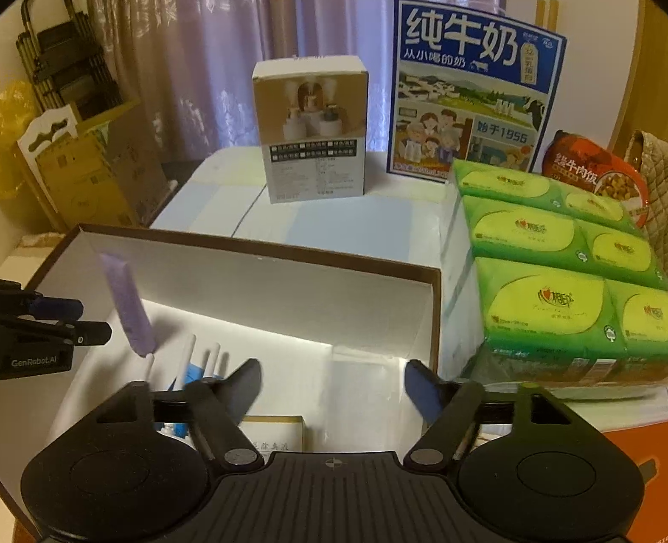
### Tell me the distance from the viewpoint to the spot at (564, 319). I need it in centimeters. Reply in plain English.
From the viewpoint of this photo, the spot at (564, 319) is 18.4 cm away.

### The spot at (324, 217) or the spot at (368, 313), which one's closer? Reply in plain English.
Of the spot at (368, 313) and the spot at (324, 217), nearest the camera position is the spot at (368, 313).

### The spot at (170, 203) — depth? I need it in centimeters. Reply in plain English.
As far as I can tell, the spot at (170, 203) is 45.8 cm from the camera.

